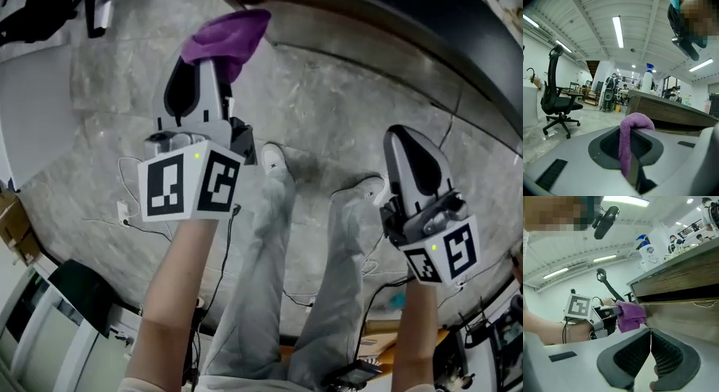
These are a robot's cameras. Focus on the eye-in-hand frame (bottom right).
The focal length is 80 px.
The distance between the lens and the surface at <628, 314> is 11 in.
The picture puts the surface at <588, 243> at a depth of 118 in.
The nearer to the camera, of the surface at <689, 298> and the surface at <641, 306>, is the surface at <689, 298>.
In the depth comparison of the surface at <655, 219> and the surface at <685, 270>, the closer one is the surface at <685, 270>.
